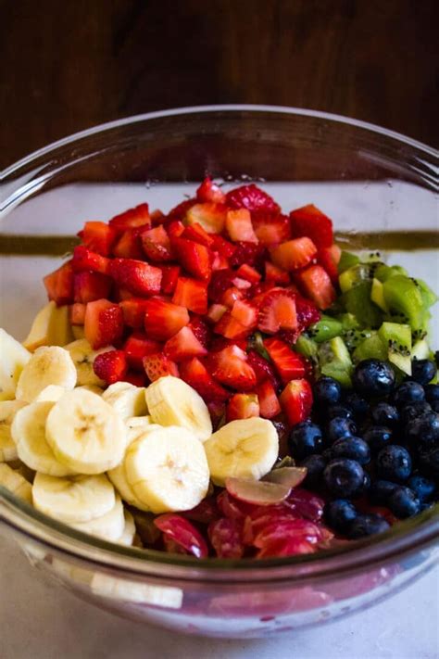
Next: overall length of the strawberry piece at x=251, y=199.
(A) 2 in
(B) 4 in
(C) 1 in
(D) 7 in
C
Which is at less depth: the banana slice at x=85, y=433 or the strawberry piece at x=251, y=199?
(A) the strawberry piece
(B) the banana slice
B
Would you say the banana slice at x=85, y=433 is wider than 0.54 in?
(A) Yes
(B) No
A
